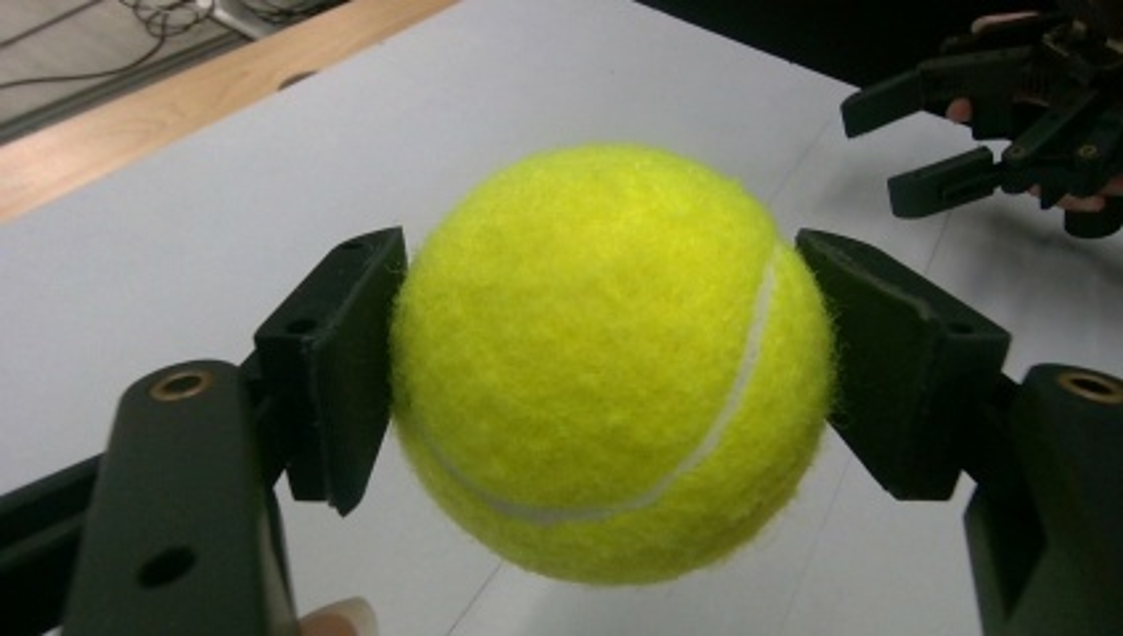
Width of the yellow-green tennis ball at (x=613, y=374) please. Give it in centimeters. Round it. 7 centimeters
